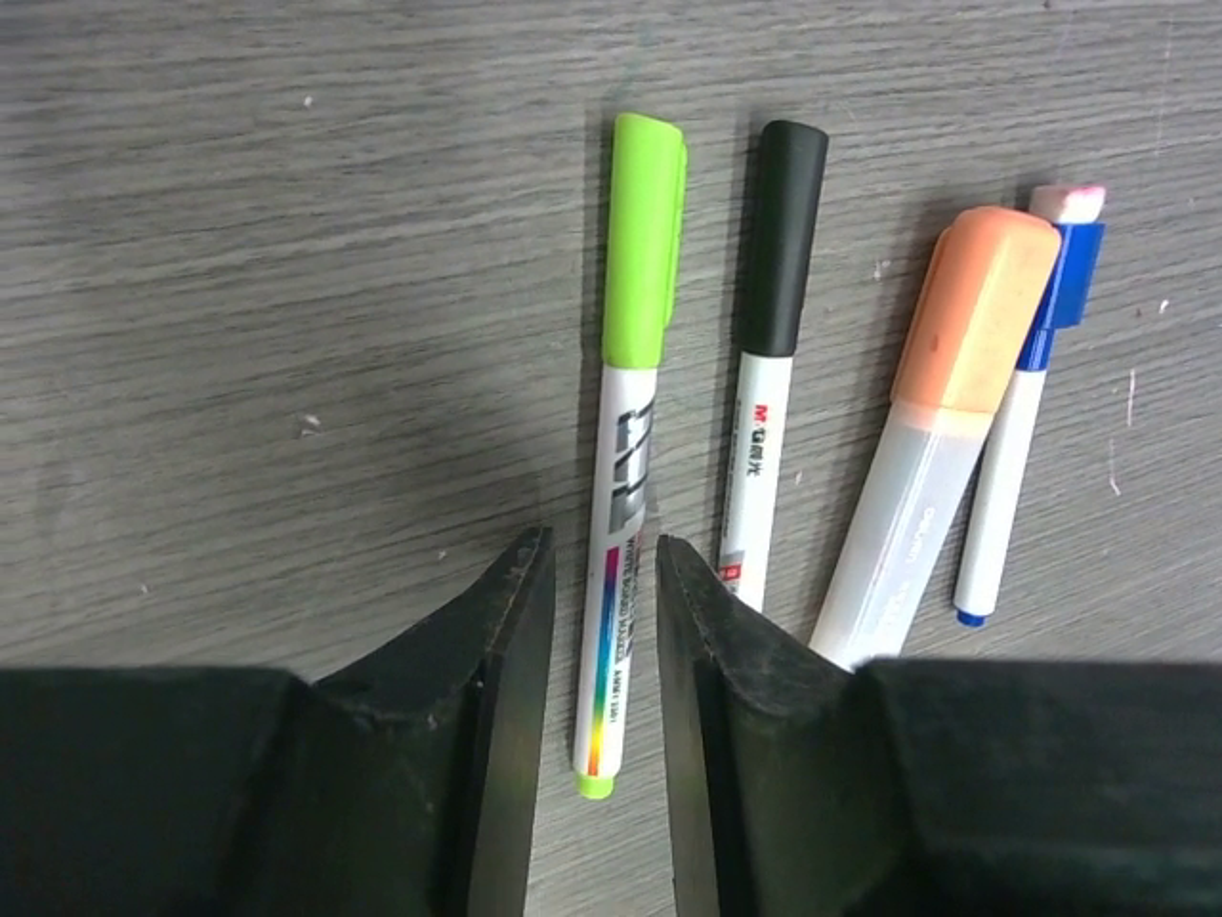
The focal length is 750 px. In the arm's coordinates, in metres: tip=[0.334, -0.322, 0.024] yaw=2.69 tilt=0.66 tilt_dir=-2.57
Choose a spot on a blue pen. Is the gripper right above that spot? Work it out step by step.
Blue pen: pixel (1072, 209)
Where the gripper would land: (599, 546)
Error right in the image ≈ 0.100 m
Error up in the image ≈ 0.065 m
Image right, in the arm's axes = (cos(yaw), sin(yaw)) = (cos(2.69), sin(2.69)) = (-0.900, 0.436)
Image up, in the arm's axes = (-sin(yaw), cos(yaw)) = (-0.436, -0.900)
Move = error right × image right + error up × image up = 0.100 × (-0.900, 0.436) + 0.065 × (-0.436, -0.900) = (-0.118, -0.015) m
Goal = tip + move = (0.334, -0.322) + (-0.118, -0.015) = (0.216, -0.337) m
Distance to move = √((-0.118)² + (-0.015)²) = 0.119 m
Lined up (within 0.02 m)? 0.119 ≥ 0.02, so no
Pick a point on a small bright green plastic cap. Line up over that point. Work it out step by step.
Small bright green plastic cap: pixel (596, 788)
Where the gripper would land: (599, 546)
Error right in the image ≈ 0.000 m
Error up in the image ≈ -0.060 m
Image right, in the arm's axes = (cos(yaw), sin(yaw)) = (cos(2.69), sin(2.69)) = (-0.900, 0.436)
Image up, in the arm's axes = (-sin(yaw), cos(yaw)) = (-0.436, -0.900)
Move = error right × image right + error up × image up = 0.000 × (-0.900, 0.436) + (-0.060) × (-0.436, -0.900) = (0.026, 0.054) m
Goal = tip + move = (0.334, -0.322) + (0.026, 0.054) = (0.360, -0.268) m
Distance to move = √(0.026² + 0.054²) = 0.060 m
Lined up before the move (within 0.02 m)? 0.060 ≥ 0.02, so no
